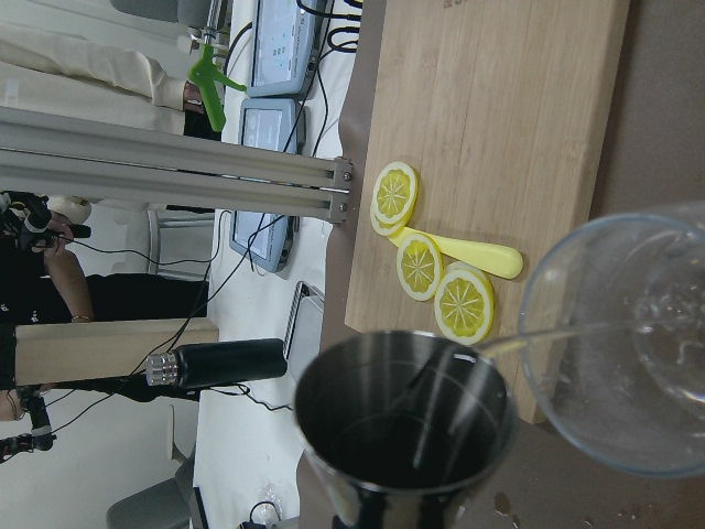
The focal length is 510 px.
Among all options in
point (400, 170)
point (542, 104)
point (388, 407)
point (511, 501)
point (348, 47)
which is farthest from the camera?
point (348, 47)

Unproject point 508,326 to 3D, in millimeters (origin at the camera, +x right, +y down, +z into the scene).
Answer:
(112, 43, 368)

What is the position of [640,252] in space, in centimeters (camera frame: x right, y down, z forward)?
(8.6, -0.4, 15.3)

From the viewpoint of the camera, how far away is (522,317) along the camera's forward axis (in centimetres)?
15.4

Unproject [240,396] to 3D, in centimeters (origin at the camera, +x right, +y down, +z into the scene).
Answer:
(-23.7, 27.2, 108.2)

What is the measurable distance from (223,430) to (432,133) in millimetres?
947

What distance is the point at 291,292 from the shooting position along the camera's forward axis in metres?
0.893

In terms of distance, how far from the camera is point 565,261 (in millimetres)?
146

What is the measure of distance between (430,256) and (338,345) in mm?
258

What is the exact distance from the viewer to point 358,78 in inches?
21.63

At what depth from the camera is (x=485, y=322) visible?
37.5cm

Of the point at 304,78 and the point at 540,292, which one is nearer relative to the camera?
the point at 540,292

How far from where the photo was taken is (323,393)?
17.1 cm

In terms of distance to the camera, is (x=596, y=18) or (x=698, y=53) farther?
(x=596, y=18)

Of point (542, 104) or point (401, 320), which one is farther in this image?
point (401, 320)

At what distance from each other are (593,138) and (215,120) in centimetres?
85.8

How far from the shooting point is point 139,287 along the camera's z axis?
4.809ft

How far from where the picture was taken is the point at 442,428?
0.177 m

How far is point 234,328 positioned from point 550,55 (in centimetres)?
90.9

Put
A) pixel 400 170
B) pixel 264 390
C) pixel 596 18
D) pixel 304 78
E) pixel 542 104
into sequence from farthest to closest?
1. pixel 264 390
2. pixel 304 78
3. pixel 400 170
4. pixel 542 104
5. pixel 596 18

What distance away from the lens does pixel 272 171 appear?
0.505 meters

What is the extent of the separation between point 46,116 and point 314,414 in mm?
359

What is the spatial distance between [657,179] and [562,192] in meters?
0.054
